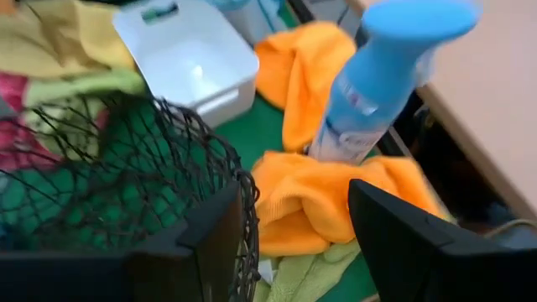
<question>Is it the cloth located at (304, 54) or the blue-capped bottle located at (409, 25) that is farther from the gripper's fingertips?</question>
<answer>cloth</answer>
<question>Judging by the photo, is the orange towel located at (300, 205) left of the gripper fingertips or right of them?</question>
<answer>right</answer>
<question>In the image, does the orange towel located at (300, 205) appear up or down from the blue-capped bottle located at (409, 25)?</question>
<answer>down</answer>
